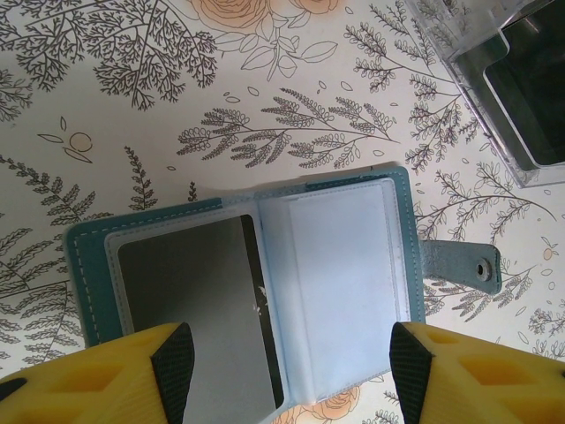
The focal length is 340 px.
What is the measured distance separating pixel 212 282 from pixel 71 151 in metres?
0.07

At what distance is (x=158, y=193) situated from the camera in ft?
0.46

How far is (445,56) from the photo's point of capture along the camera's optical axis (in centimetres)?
19.0

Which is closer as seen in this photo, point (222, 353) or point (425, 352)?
point (425, 352)

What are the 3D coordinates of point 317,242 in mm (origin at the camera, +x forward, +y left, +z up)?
(153, -14, -13)

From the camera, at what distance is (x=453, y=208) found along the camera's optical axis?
0.20 meters

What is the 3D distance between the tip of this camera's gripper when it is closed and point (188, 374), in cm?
2.9

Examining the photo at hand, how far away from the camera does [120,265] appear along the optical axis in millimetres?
105

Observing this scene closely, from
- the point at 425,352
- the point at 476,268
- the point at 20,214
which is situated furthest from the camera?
the point at 476,268

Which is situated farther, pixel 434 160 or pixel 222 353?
pixel 434 160

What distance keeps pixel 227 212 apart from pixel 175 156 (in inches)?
1.27

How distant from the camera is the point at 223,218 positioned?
0.434ft

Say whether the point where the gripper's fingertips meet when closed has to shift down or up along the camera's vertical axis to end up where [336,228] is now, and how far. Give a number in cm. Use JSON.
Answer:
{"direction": "up", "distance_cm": 2.7}

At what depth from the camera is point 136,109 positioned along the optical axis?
135 mm

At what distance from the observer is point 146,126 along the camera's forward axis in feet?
0.45

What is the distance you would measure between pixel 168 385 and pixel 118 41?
0.12 m

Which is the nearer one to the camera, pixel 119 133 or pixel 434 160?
pixel 119 133

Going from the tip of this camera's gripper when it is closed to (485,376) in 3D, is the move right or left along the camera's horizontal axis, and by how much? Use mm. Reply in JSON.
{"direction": "right", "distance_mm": 39}

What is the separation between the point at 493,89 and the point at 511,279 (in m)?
0.12

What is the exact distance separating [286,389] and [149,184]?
0.345 ft

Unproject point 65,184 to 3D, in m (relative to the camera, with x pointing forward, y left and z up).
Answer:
(0.127, 0.082, 0.011)

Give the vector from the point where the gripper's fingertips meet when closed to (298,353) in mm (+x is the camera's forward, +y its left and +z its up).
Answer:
(58, -4, -28)

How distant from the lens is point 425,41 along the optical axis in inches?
7.27

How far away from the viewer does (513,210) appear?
0.22 m

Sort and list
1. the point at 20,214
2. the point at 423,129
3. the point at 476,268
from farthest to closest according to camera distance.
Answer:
the point at 423,129 > the point at 476,268 > the point at 20,214

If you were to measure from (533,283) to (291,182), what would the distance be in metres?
0.18

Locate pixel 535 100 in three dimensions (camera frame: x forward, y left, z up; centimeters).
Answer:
(19.0, -13.9, 6.3)
